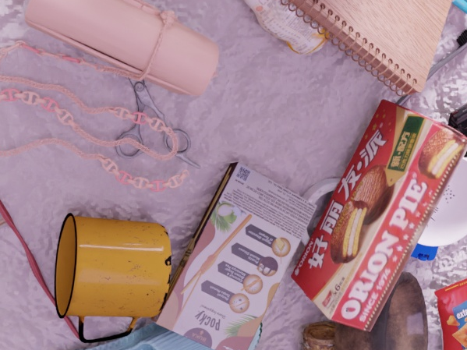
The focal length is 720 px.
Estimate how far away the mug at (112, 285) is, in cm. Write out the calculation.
Edges: (105, 218), (105, 341)
Actual span ≈ 12.2 cm
Span in pixels = 341 - 218 = 123 px
Distance = focal length * actual span / span in pixels = 720 * 12.2 / 123 = 71.4 cm
